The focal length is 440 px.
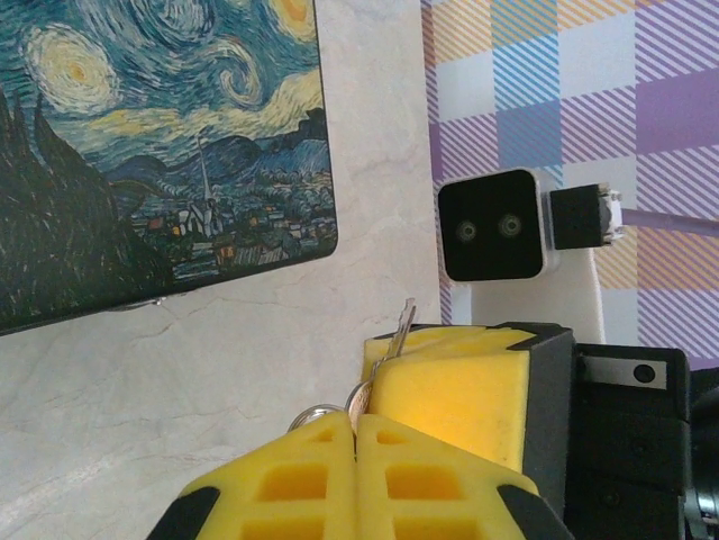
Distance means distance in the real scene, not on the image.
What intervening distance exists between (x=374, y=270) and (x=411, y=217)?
0.389 ft

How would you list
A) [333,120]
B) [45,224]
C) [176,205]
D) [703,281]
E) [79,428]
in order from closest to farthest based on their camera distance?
[45,224]
[176,205]
[79,428]
[333,120]
[703,281]

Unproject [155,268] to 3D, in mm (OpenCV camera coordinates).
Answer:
(-85, -1, 188)

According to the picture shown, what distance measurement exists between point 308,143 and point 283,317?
163 mm

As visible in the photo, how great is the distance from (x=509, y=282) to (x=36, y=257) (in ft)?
0.579

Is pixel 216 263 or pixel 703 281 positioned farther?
pixel 703 281

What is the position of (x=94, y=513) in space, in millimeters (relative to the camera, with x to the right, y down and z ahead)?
(-147, 138, 249)

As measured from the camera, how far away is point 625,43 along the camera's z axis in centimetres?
55.6

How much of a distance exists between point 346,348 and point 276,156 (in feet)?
0.846

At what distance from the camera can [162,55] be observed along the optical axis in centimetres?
19.0

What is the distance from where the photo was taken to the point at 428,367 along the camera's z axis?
0.100 metres

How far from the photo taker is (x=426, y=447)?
0.074 m

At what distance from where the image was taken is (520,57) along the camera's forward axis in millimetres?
624

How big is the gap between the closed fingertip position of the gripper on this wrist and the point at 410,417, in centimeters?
1.3

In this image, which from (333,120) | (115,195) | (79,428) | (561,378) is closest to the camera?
(561,378)

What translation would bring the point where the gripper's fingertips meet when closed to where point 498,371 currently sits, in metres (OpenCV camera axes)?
(0.032, -0.012, 0.007)

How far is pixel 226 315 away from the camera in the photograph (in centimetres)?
32.8

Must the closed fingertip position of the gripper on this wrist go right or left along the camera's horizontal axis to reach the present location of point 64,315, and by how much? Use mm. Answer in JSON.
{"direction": "left", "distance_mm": 106}

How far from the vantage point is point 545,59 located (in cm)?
60.7

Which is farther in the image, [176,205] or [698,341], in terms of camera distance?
[698,341]

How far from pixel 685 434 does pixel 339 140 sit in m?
0.384

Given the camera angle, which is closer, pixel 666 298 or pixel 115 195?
pixel 115 195

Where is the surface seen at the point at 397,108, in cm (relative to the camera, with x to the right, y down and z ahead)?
(5.5, -20.4, 55.2)

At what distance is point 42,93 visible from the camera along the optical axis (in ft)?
0.500

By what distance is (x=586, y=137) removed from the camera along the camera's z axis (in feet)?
1.952

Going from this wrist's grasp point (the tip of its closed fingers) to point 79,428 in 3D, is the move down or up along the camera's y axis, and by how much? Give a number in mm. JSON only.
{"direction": "down", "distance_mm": 52}

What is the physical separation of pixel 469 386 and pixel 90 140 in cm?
16.1
